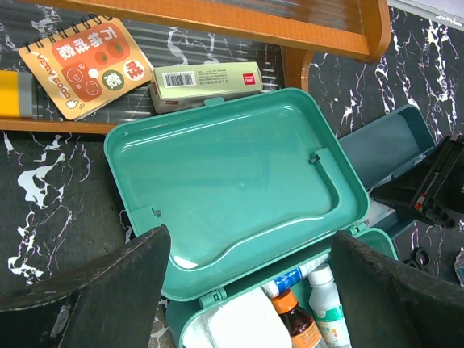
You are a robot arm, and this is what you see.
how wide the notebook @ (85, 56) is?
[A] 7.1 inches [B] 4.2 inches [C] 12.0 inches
B
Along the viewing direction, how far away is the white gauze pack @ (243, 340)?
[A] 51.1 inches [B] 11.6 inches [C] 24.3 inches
B
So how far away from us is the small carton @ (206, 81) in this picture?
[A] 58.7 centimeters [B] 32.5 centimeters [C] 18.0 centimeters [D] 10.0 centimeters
B
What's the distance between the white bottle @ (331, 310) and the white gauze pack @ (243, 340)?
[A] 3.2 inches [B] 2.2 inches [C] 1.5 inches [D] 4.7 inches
D
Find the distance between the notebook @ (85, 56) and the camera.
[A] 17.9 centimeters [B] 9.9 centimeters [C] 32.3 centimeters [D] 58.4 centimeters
C
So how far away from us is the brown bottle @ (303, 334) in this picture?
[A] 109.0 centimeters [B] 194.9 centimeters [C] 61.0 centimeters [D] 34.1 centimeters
D
